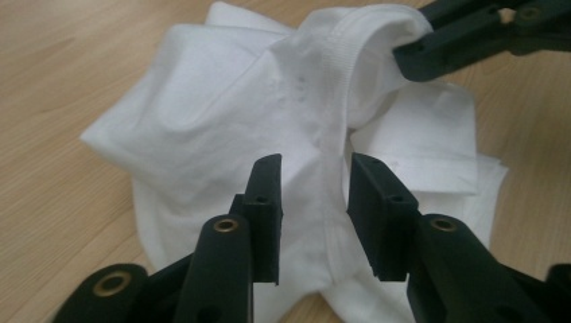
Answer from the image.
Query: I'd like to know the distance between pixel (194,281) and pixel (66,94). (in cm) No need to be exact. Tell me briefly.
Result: Looks like 21 cm.
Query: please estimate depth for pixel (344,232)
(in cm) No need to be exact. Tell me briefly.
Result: 12 cm, roughly.
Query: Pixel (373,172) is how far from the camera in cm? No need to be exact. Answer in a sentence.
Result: The depth is 9 cm.
